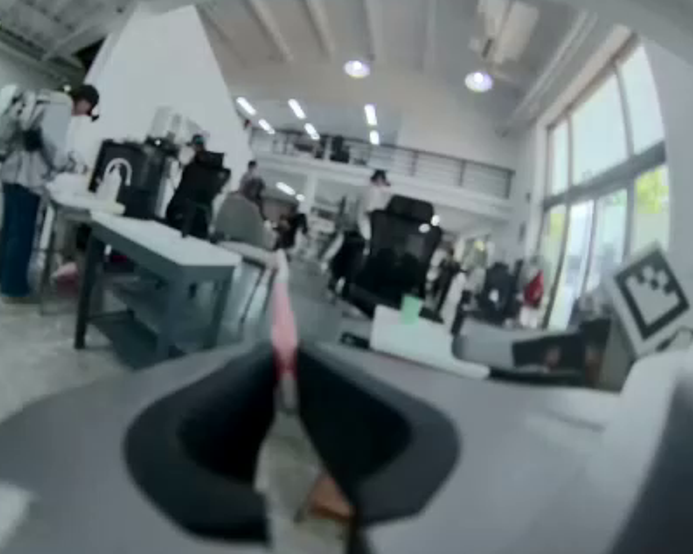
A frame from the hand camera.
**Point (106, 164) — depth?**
Close to 55.7 in.

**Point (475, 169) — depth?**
Close to 238.2 in.

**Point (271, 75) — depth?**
Close to 239.5 in.

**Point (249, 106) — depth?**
Close to 254.1 in.

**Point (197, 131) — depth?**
Close to 118.0 in.

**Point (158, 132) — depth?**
Close to 93.7 in.

